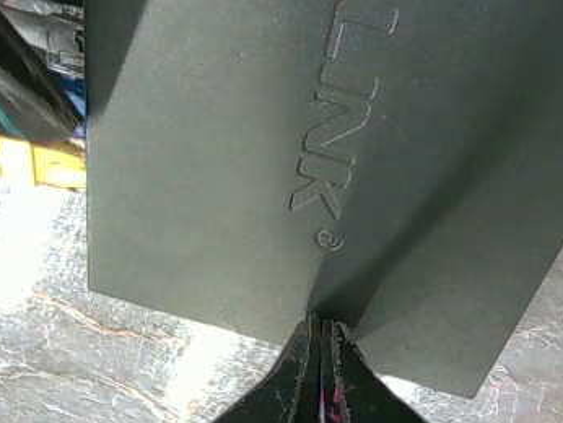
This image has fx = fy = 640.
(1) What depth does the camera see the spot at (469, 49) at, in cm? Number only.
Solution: 10.7
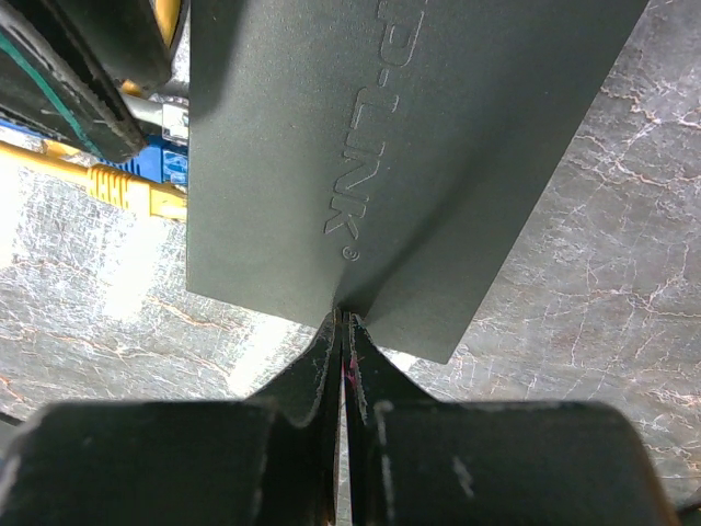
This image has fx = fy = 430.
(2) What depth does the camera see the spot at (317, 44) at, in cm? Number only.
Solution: 10.3
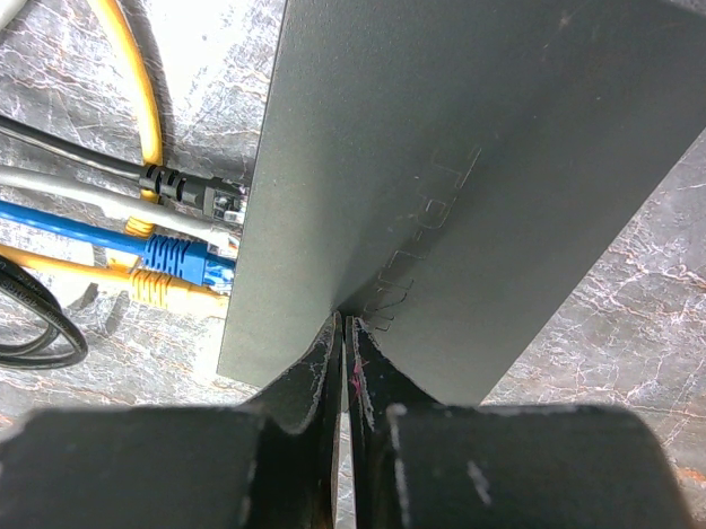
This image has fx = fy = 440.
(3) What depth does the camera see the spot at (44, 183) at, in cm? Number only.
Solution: 14.6
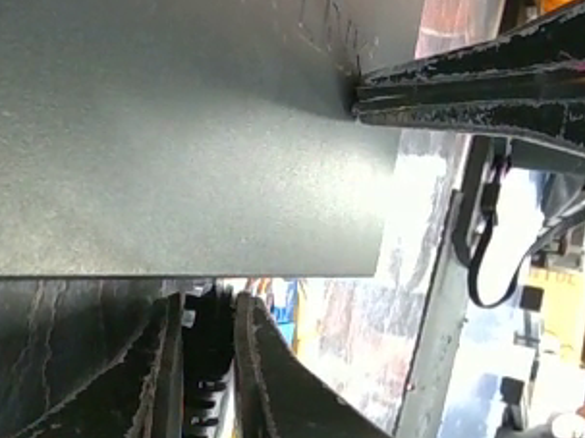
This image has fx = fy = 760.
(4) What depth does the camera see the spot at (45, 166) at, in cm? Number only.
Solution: 7.8
